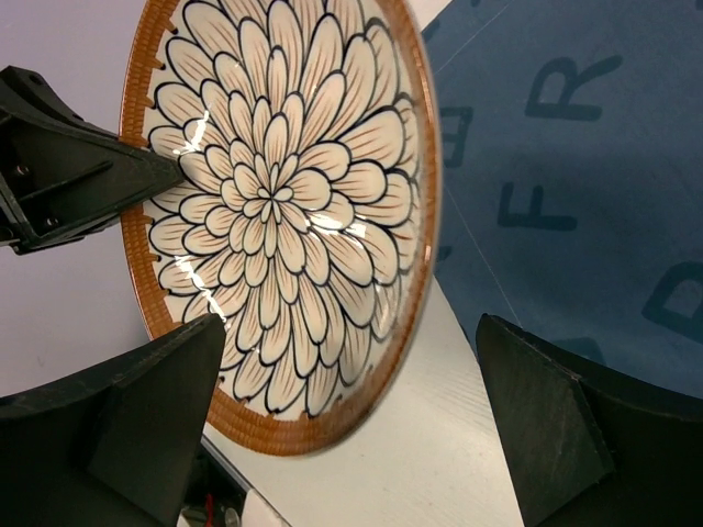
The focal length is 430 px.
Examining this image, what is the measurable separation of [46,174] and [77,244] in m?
0.53

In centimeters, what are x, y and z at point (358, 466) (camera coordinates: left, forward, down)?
(-1.0, 41.1, 19.5)

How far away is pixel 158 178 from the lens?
0.23 meters

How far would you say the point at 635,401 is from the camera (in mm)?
72

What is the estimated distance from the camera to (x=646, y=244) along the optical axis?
0.27 metres

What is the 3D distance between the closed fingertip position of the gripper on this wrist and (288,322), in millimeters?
36

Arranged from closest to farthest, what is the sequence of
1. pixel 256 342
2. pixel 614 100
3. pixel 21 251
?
pixel 256 342, pixel 21 251, pixel 614 100

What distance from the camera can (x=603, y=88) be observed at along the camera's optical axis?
29.4cm

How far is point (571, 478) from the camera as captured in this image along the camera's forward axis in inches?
3.36

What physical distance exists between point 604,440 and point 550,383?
0.067 feet

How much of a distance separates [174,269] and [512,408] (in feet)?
0.62

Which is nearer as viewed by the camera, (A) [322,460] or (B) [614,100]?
(B) [614,100]

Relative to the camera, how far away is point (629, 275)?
0.891 ft

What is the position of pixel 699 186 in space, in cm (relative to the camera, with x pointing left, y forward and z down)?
(-20.7, 25.2, -4.5)

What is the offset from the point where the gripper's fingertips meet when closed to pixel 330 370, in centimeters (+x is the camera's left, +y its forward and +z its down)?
(0.6, 0.4, 1.8)

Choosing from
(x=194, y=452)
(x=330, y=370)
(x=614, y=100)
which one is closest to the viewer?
(x=194, y=452)

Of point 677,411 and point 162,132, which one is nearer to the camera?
point 677,411

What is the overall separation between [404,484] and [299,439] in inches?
10.37

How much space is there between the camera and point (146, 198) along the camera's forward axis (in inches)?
8.96

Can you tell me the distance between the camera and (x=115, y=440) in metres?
0.09

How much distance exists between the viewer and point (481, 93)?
1.181 feet

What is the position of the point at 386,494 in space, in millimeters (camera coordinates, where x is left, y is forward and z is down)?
(-34, 385, 209)

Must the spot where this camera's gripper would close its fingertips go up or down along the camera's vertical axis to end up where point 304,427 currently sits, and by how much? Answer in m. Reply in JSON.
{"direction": "down", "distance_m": 0.039}

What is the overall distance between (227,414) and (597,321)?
9.32 inches

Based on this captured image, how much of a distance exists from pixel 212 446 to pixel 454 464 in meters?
0.37

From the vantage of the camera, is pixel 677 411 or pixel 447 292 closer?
pixel 677 411

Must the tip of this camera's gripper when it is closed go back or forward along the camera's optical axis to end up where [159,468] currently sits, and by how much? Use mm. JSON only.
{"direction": "back", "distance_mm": 46}
